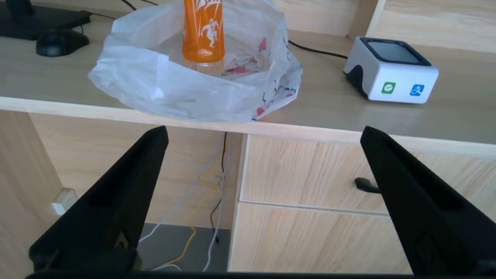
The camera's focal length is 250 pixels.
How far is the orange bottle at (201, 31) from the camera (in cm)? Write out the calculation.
Physical size: about 5.9 cm
Edges: (184, 31), (223, 31)
Apparent size = 223 - 184 = 39 px
Distance from the camera = focal length * physical size / apparent size = 250 * 5.9 / 39 = 37.8 cm
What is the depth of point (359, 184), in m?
0.362
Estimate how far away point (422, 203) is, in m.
0.083
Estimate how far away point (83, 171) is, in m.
1.001
